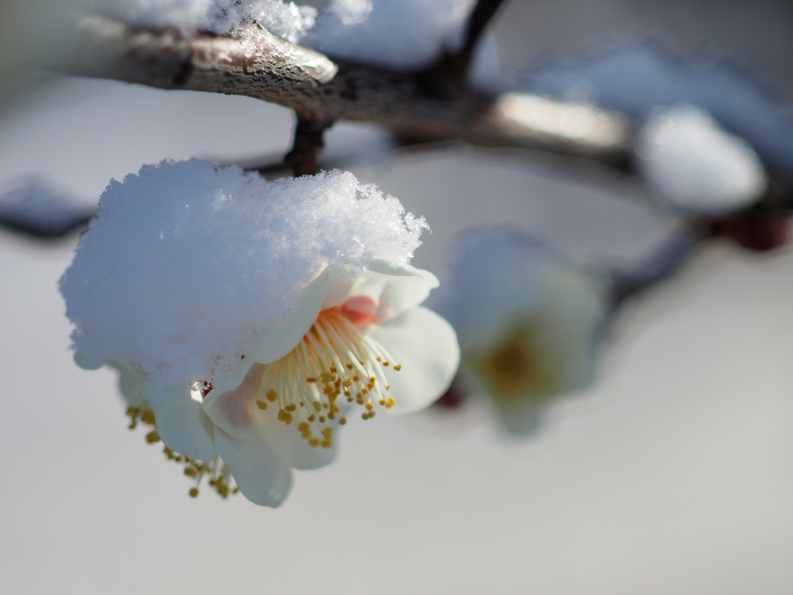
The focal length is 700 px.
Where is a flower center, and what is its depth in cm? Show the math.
Position in the image: (329, 373)
Opposite edges: (285, 423), (375, 317)
Apparent size = sqrt((375 - 285)**2 + (423 - 317)**2) = 139 px
True size ~ 1.1 cm
Distance = focal length * true size / apparent size = 700 * 1.1 / 139 = 5.5 cm
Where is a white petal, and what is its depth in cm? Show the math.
Position in the image: (265, 425)
Opposite edges: (211, 393), (328, 463)
Apparent size = sqrt((328 - 211)**2 + (463 - 393)**2) = 136 px
True size ~ 1.1 cm
Distance = focal length * true size / apparent size = 700 * 1.1 / 136 = 5.7 cm
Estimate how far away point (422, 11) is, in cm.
6.1
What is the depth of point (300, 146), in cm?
5.1
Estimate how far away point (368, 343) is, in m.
0.058
